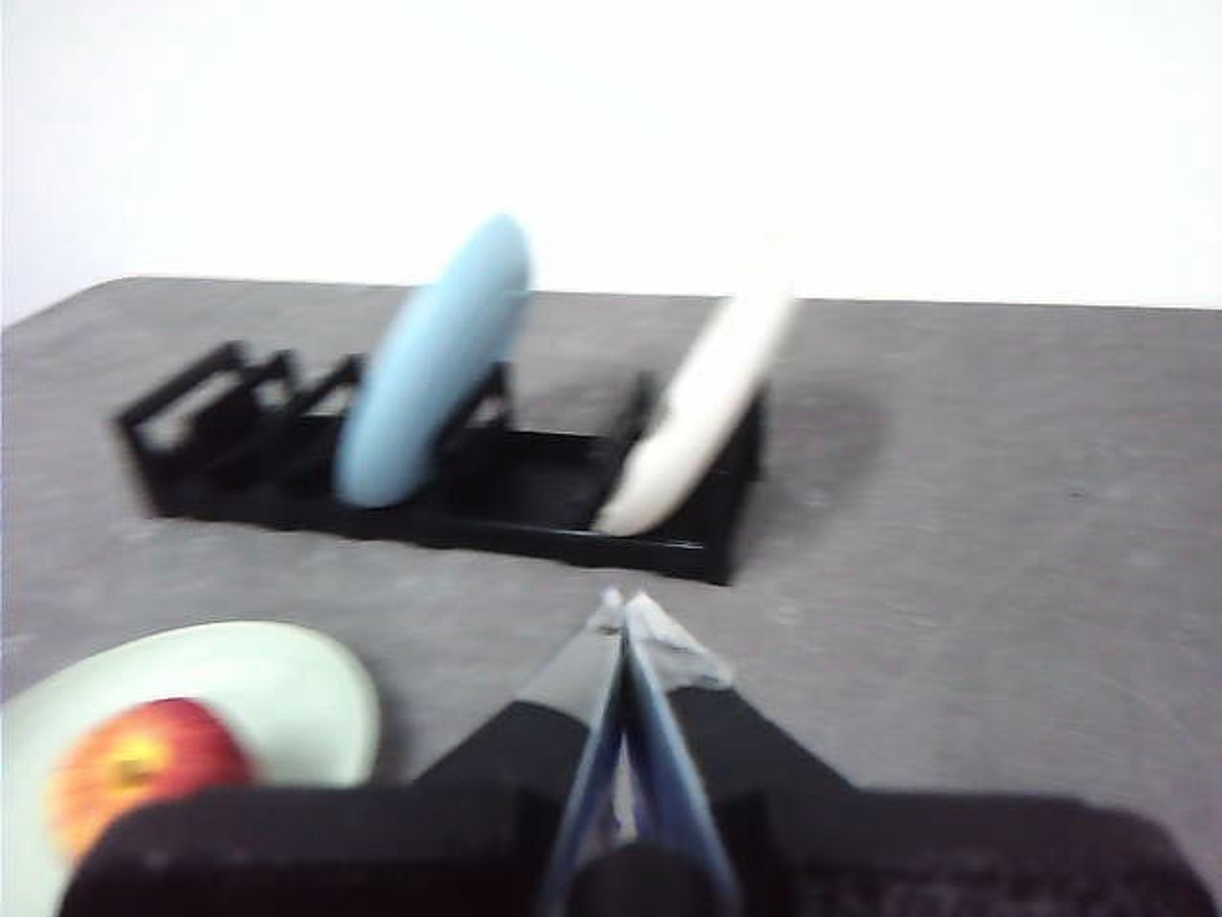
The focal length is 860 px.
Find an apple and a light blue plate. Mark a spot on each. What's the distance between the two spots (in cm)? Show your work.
Apple: pixel (163, 749), depth ≈ 33.0 cm
Light blue plate: pixel (451, 333), depth ≈ 43.6 cm
Offset in the image plane ≈ 19.6 cm
Depth offset = 43.6 - 33.0 = 10.6 cm
Total distance = √(offset in the image plane² + depth offset²) = √(19.6² + 10.6²) = 22.3 cm
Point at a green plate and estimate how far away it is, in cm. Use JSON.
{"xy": [291, 692], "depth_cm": 42.9}
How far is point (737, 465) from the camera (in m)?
0.48
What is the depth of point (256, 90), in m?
0.85
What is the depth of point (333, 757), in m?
0.40
